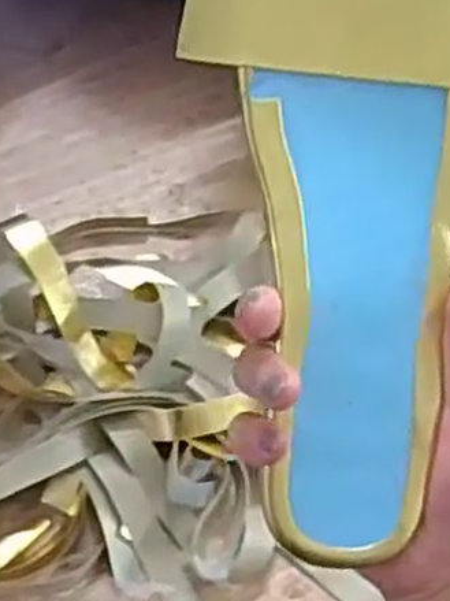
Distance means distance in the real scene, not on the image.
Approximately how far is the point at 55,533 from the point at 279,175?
0.466m

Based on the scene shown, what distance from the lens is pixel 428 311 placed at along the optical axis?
37.1 cm

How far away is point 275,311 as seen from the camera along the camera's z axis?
1.150 ft

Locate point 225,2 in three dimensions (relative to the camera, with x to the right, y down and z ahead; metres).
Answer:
(-0.001, -0.101, 0.353)

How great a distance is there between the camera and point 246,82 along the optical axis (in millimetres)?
357

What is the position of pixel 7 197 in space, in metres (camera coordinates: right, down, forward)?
(-0.200, -0.094, 0.926)

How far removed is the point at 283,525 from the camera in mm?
358

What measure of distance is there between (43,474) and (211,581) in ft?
0.488

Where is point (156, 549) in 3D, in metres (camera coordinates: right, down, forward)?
(-0.051, 0.187, 0.744)

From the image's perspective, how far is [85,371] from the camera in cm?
76.5

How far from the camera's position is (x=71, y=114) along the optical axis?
0.992 m

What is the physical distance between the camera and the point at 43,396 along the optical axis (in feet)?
2.490

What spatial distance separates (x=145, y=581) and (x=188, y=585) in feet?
0.105

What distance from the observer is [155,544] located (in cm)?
74.5

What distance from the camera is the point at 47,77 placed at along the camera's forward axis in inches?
39.63
